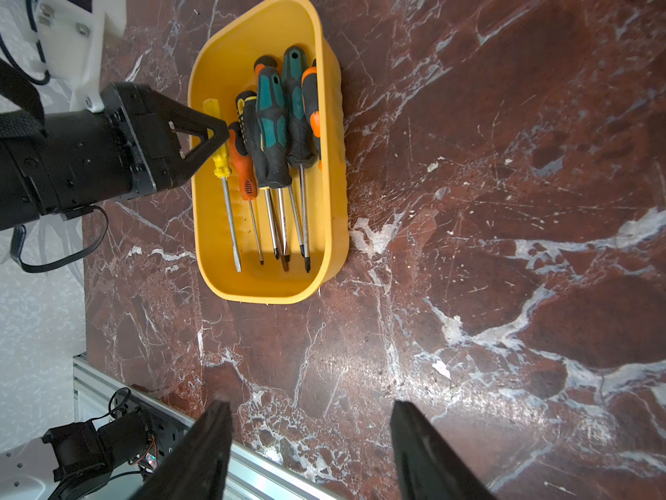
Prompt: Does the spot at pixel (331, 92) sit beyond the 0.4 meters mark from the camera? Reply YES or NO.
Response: NO.

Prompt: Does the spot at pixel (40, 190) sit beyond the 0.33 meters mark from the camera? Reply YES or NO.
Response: NO.

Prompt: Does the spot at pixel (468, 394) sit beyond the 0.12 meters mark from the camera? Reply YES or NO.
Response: YES.

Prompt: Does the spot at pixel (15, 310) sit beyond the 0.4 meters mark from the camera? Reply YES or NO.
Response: YES.

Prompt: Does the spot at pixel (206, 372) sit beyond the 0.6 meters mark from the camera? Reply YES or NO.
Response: NO.

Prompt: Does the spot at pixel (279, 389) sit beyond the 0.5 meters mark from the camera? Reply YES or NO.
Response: NO.

